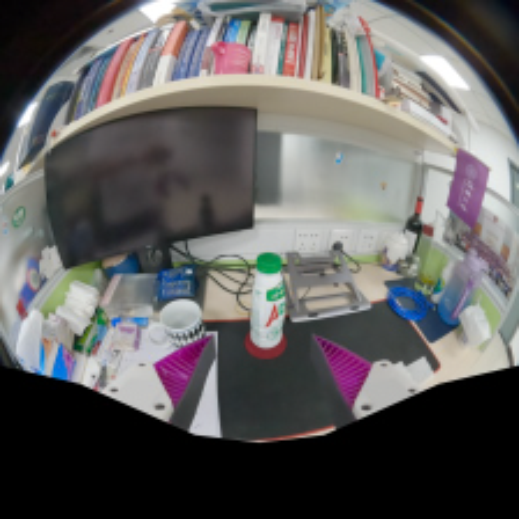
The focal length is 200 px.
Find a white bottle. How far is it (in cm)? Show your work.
Location: (269, 306)
Edges: (253, 301), (283, 301)
Size in pixels = 283 - 253 = 30 px
Physical size ≈ 5.0 cm
Depth = focal length * physical size / size in pixels = 200 * 5.0 / 30 = 33.3 cm
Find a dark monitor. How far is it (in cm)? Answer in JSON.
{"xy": [156, 179], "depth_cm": 37.9}
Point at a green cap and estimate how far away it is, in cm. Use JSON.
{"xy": [267, 262], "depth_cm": 31.4}
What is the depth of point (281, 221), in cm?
62.0
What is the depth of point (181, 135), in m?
0.353
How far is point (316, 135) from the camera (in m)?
0.497
